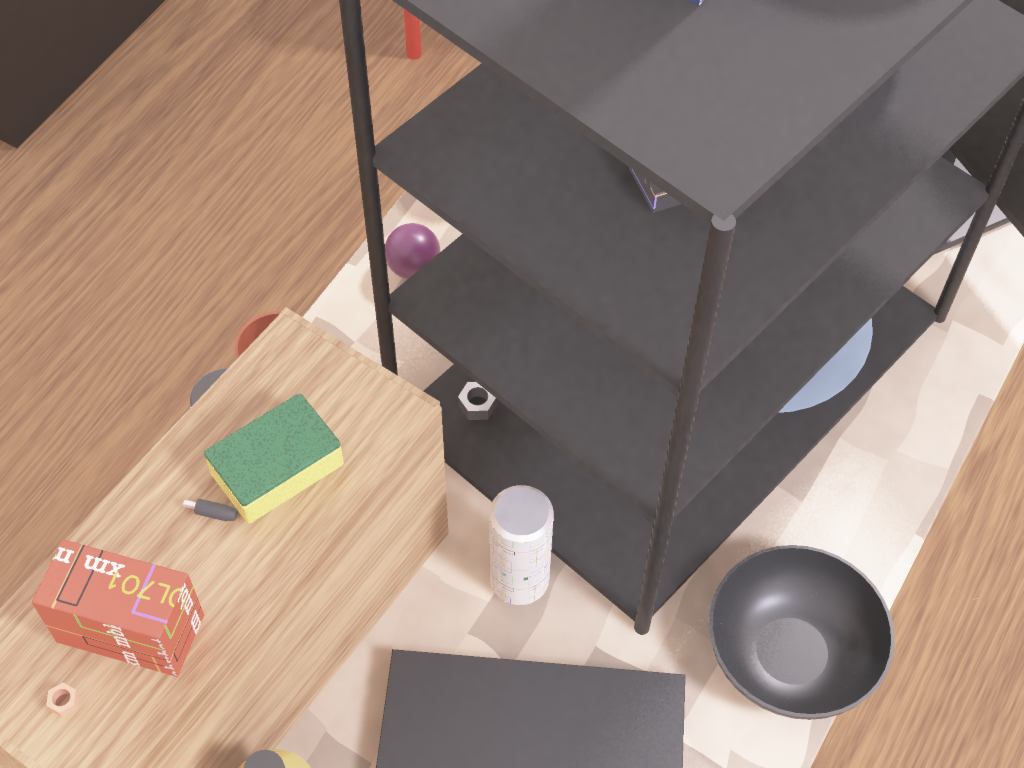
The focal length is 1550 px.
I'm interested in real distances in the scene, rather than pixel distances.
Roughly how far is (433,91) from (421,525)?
1541 millimetres

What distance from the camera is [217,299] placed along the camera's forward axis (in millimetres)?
2495

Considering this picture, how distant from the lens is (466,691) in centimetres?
131.1

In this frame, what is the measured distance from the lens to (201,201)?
2601 millimetres

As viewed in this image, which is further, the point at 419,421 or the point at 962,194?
the point at 962,194

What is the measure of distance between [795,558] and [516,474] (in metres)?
0.27

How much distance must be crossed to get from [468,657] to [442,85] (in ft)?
5.29

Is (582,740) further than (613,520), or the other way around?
(613,520)

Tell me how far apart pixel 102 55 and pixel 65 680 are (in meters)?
1.88

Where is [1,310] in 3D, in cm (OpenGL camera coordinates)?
(-81.9, 11.8, -248.0)

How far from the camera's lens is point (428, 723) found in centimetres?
129.6

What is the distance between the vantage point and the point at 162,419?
7.794 feet

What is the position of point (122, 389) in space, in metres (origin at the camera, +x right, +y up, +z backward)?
(-0.605, -0.009, -2.404)

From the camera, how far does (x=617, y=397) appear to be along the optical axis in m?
1.26

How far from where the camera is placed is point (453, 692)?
1.31m

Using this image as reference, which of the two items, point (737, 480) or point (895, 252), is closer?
point (895, 252)

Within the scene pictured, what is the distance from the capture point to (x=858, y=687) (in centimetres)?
131.4
